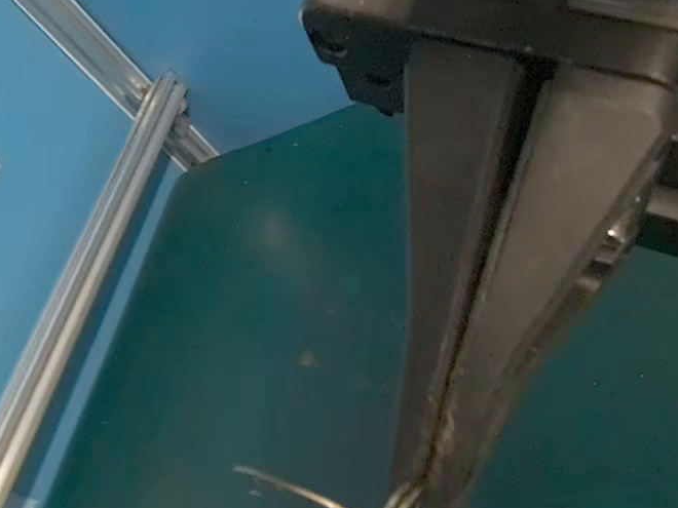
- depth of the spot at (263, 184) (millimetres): 747
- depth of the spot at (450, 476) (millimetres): 123
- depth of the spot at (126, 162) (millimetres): 755
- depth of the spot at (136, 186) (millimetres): 752
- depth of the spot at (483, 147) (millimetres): 122
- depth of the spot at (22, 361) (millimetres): 644
